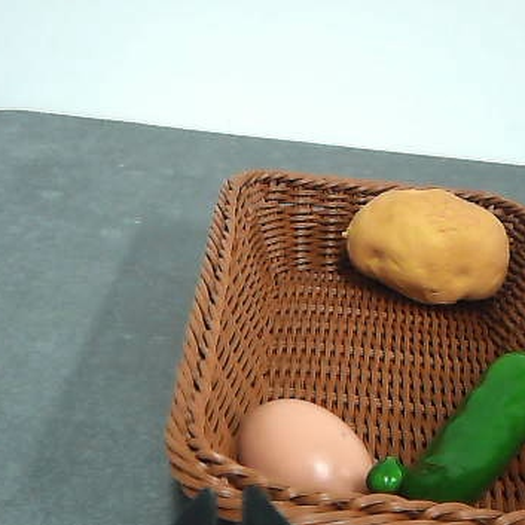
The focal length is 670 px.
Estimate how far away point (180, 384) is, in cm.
24.3
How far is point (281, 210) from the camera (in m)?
0.430
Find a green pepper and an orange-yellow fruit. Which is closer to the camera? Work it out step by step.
Green pepper: pixel (479, 426), depth ~ 27.5 cm
Orange-yellow fruit: pixel (427, 246), depth ~ 37.1 cm
Depths: 27.5 < 37.1
Closer: green pepper
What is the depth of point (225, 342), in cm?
28.2
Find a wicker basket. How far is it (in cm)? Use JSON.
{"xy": [234, 307], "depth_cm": 31.2}
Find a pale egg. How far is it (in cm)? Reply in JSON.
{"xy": [307, 448], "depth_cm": 24.0}
